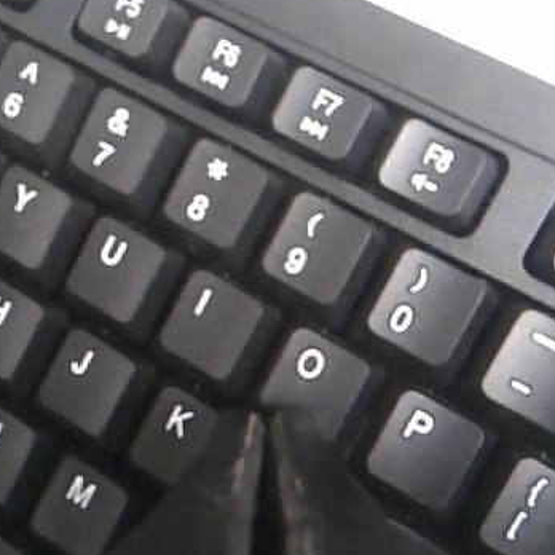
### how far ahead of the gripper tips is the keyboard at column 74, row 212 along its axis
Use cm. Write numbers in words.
three centimetres

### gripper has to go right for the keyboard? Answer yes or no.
no

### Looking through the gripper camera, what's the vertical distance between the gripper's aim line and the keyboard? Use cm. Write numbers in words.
up: four centimetres

